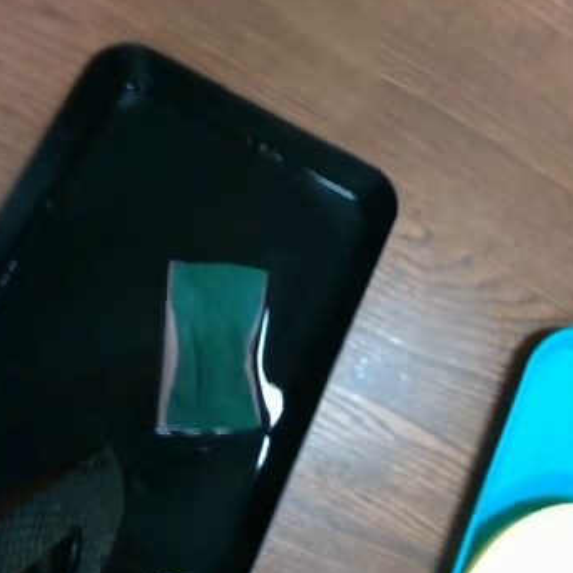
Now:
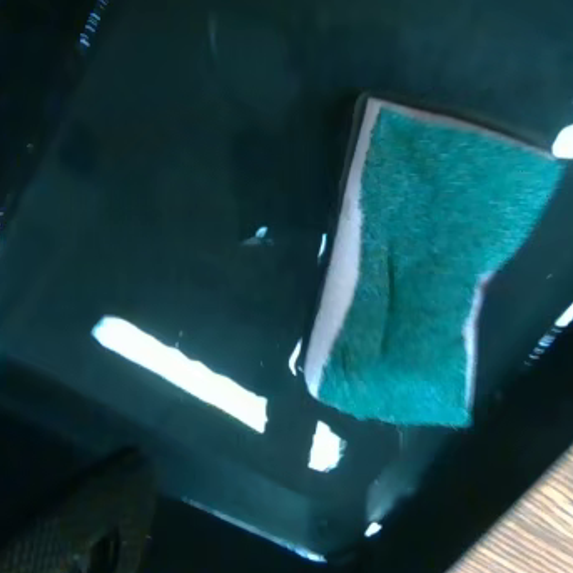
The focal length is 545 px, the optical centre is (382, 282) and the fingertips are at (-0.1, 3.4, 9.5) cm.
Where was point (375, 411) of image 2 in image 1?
[202, 425]
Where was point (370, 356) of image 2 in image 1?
[191, 392]
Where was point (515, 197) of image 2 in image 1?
[247, 291]
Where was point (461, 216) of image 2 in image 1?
[222, 305]
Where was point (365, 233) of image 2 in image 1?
[177, 322]
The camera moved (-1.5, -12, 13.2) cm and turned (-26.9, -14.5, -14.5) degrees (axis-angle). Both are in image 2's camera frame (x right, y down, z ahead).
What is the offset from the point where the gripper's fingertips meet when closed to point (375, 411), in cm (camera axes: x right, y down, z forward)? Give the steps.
Match in image 1: (202, 425)
Lens distortion: small
Without the rotation = (202, 425) rotated by (26.9, 14.5, 14.5) degrees = (350, 134)
Disparity in y = 134 − 411 = -277 px
Pixels from centre = 134 − 282 = -148 px
Depth = (focal length × move down − pixels from centre × move ahead) / disparity = (545 × (-12) − (-148) × 13.2) / (-277) = (-6540 − (-1953.6)) / (-277) = -4586.4 / (-277) = 16.6 cm
Right of the camera = (x − centre x) × depth / focal length = (375 − 382) × 16.6 / 545 = -0.2 cm
Down from the camera = (y − centre y) × depth / focal length = (411 − 282) × 16.6 / 545 = 3.9 cm
From the fingertips = (right, down, depth) − fingertips = (-0.2, 3.9, 16.6) − (-0.1, 3.4, 9.5) = (-0.1, 0.5, 7.1) cm
Between the fingers? no
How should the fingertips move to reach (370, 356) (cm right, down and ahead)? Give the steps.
Match in image 1: (191, 392)
Lens distortion: small
Without the rotation = (191, 392) rotated by (26.9, 14.5, 14.5) degrees = (345, 100)
Disparity in y = 100 − 356 = -256 px
Pixels from centre = 100 − 282 = -182 px
Depth = (focal length × move down − pixels from centre × move ahead) / disparity = (545 × (-12) − (-182) × 13.2) / (-256) = (-6540 − (-2402.4)) / (-256) = -4137.6 / (-256) = 16.2 cm
Right of the camera = (x − centre x) × depth / focal length = (370 − 382) × 16.2 / 545 = -0.4 cm
Down from the camera = (y − centre y) × depth / focal length = (356 − 282) × 16.2 / 545 = 2.2 cm
From the fingertips = (right, down, depth) − fingertips = (-0.4, 2.2, 16.2) − (-0.1, 3.4, 9.5) = (-0.3, -1.2, 6.7) cm
Between the fingers? no
